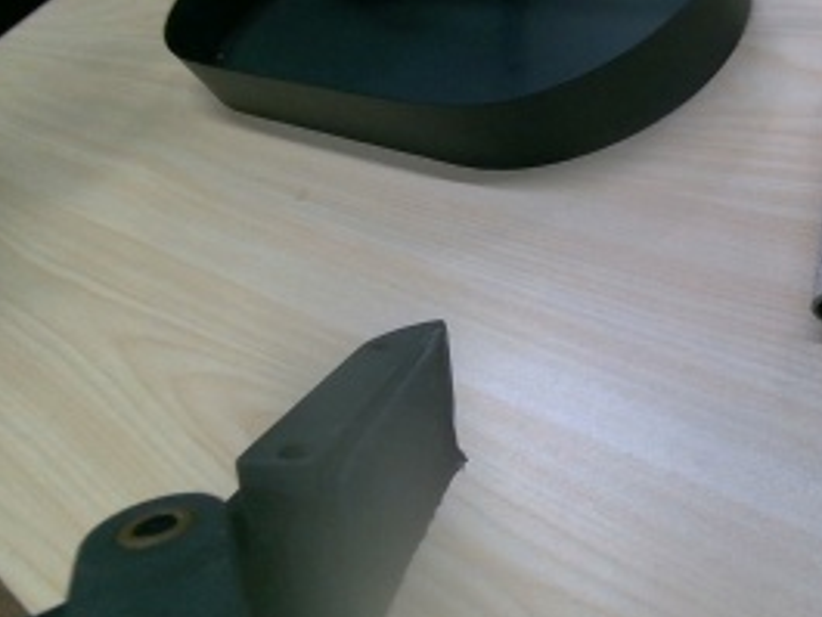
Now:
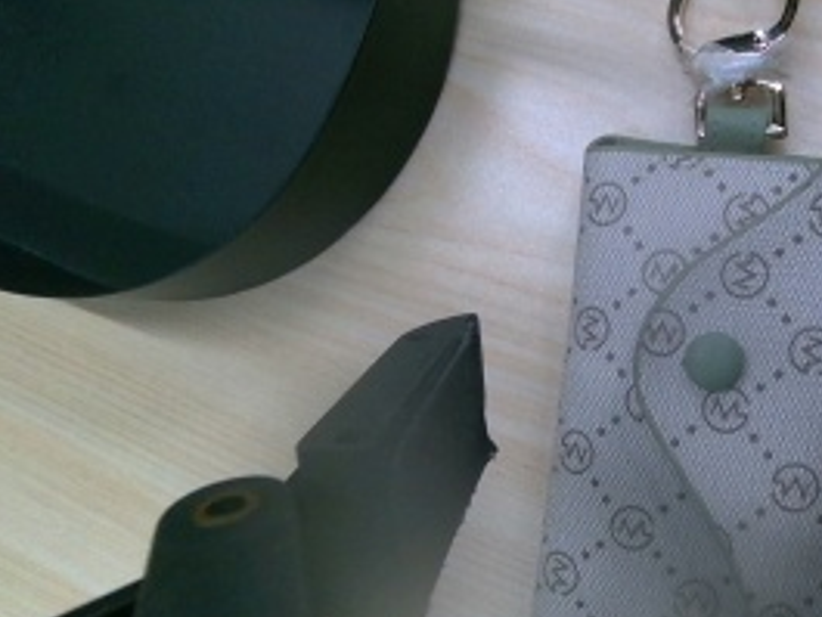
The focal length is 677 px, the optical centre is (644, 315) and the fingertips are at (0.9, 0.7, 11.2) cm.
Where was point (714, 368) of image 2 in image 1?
out of view
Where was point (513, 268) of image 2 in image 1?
[786, 123]
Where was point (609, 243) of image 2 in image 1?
out of view
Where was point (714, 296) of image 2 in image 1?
out of view
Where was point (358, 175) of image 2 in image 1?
[690, 63]
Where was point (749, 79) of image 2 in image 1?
out of view
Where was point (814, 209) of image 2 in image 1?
out of view
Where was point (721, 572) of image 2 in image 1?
out of view
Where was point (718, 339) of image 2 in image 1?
out of view
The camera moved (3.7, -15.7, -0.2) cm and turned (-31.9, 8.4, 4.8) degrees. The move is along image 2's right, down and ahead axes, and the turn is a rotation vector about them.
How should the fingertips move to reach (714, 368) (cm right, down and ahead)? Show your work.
Same point in image 1: out of view, so can't triangulate
Depth by eye: about 11.8 cm
Right of the camera = (x - centre x) * depth / focal length = (714 - 644) * 11.8 / 677 = 1.2 cm
Down from the camera = (y - centre y) * depth / focal length = (368 - 315) * 11.8 / 677 = 0.9 cm
From the fingertips = (right, down, depth) - fingertips = (1.2, 0.9, 11.8) - (0.9, 0.7, 11.2) = (0.3, 0.2, 0.6) cm
Would closing now pinch that exact spot? yes
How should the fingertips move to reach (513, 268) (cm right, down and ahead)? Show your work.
Same point in image 1: (786, 123)
Lens distortion: small
With the camera's turn undone = (786, 123) rotated by (31.9, -8.4, -4.8) degrees = (677, -431)
Parallax in y = -431 - 268 = -699 px
Pixels from centre = -431 - 315 = -746 px
Depth = (focal length * move down - pixels from centre * move ahead) / parallax = (677 * (-15.7) - (-746) * (-0.2)) / (-699) = (-10628.9 - 149.2) / (-699) = -10778.1 / (-699) = 15.4 cm
Right of the camera = (x - centre x) * depth / focal length = (513 - 644) * 15.4 / 677 = -3.0 cm
Down from the camera = (y - centre y) * depth / focal length = (268 - 315) * 15.4 / 677 = -1.1 cm
From the fingertips = (right, down, depth) - fingertips = (-3.0, -1.1, 15.4) - (0.9, 0.7, 11.2) = (-3.9, -1.8, 4.2) cm
Would closing now pinch that exact spot? no
